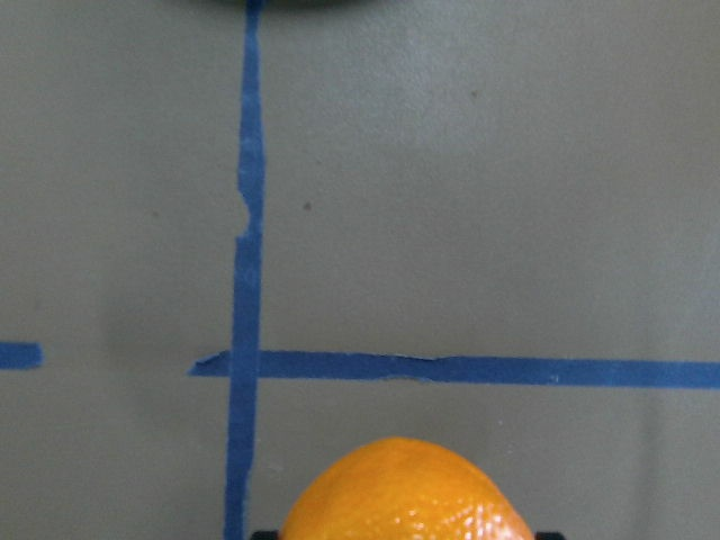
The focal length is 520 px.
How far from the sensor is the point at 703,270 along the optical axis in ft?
0.640

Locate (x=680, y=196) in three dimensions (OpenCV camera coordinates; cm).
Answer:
(12.0, -2.7, 19.6)

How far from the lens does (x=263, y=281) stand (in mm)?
190

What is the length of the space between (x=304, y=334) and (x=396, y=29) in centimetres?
11.8

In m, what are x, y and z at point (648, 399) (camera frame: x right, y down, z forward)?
(0.107, 0.049, 0.193)

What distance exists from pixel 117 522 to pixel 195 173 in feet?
0.421

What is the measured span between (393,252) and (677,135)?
0.117 m

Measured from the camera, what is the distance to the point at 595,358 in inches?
7.58

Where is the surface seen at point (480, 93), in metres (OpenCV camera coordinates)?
(0.045, -0.065, 0.195)

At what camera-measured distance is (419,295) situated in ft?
0.627

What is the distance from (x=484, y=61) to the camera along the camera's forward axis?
0.640 feet

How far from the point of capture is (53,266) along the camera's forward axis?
0.187 meters

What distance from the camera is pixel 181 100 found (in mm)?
191

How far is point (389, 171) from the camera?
0.192 metres

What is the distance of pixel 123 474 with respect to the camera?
18.6 cm

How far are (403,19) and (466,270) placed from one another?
9.7 centimetres

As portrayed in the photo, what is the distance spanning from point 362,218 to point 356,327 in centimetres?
4.0

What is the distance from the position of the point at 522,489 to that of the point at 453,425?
34 millimetres
